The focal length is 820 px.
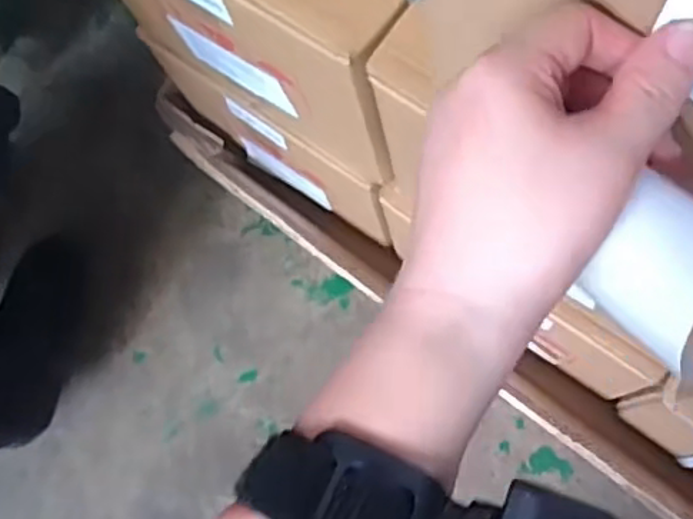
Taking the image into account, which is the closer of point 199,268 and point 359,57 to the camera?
point 359,57

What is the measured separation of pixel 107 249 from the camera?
1.125 metres

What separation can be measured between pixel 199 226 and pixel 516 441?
50.8cm

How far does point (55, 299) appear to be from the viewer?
43.31 inches

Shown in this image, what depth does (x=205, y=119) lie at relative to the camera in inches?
35.98

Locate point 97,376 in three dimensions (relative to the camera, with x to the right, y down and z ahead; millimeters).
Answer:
(-315, 147, 1092)

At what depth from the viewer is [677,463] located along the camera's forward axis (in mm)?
830

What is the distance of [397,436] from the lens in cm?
20.8

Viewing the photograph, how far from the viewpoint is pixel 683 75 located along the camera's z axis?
0.239m

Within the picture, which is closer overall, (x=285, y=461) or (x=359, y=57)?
(x=285, y=461)

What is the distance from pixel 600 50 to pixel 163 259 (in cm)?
95.5

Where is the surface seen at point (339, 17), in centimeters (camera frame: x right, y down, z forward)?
(-0.4, -15.2, 50.8)

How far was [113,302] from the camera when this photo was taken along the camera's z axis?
3.679ft

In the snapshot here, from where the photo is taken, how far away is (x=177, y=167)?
114.3 centimetres

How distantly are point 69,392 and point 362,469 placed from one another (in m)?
0.968

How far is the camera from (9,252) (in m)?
1.098

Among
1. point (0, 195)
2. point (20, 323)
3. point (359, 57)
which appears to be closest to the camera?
point (359, 57)

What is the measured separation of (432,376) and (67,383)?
3.191 feet

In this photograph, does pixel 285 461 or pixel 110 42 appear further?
pixel 110 42

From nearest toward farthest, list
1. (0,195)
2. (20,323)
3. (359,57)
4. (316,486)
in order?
1. (316,486)
2. (359,57)
3. (0,195)
4. (20,323)

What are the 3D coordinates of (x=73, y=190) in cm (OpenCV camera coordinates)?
(-35.9, -9.3, 111.5)

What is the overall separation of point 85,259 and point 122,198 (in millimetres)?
94

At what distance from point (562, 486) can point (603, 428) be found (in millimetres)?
193
